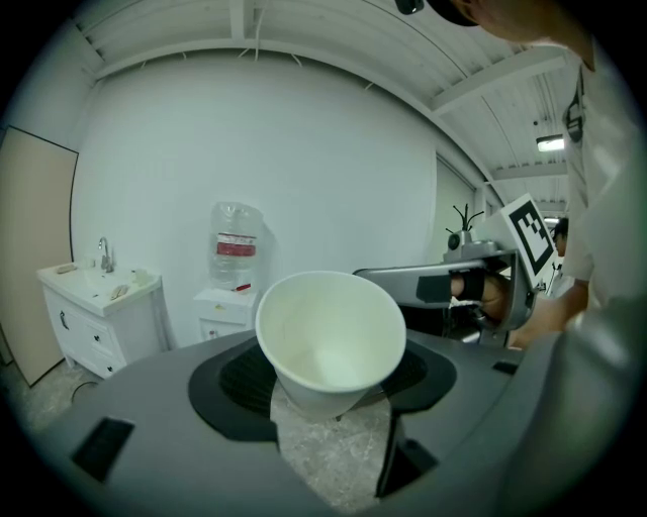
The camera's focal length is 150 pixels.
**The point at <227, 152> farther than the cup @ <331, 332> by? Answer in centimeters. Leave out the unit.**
68.2

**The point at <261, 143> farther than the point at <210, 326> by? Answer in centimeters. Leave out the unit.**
20.8

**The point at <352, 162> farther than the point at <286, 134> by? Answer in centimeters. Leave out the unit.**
16.8

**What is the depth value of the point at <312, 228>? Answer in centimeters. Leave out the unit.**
100.8

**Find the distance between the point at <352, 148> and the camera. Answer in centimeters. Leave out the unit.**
102.1

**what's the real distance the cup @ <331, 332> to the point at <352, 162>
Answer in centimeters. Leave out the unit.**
123.3

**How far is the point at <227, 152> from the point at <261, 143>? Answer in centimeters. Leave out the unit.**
22.5

